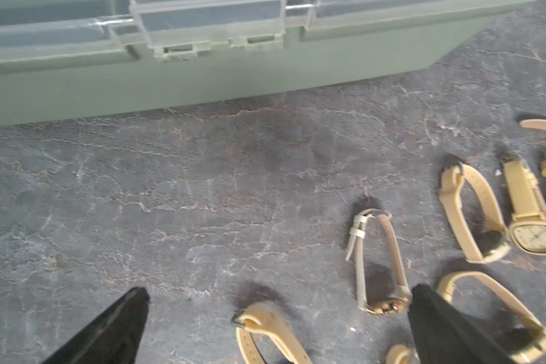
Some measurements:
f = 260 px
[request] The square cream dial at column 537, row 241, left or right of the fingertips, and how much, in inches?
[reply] right by 9.0 inches
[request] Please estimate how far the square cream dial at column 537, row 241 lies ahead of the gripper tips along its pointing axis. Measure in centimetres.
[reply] around 11.1 centimetres
